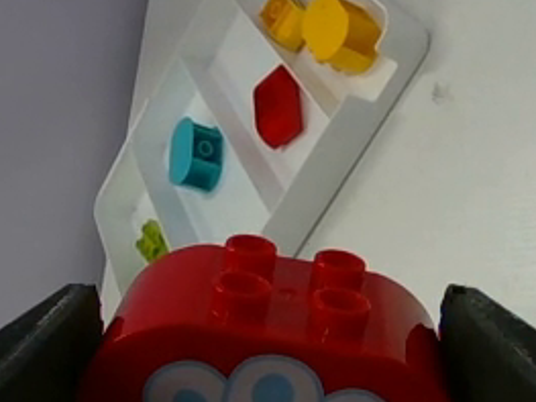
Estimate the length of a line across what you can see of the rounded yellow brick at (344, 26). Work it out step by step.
True size ≈ 4.3 cm
Endpoints: (327, 62), (355, 5)
Size in the image = √((355 - 327)² + (62 - 5)²) = 64 px
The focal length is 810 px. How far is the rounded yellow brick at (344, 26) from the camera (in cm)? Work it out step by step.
Depth = focal length × true size / size in the image = 810 × 4.3 / 64 = 54.4 cm
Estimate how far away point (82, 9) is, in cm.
93.4
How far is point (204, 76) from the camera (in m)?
0.750
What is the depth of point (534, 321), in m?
0.398
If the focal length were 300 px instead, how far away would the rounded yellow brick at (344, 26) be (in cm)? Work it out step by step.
Depth = focal length × true size / size in the image = 300 × 4.3 / 64 = 20.2 cm
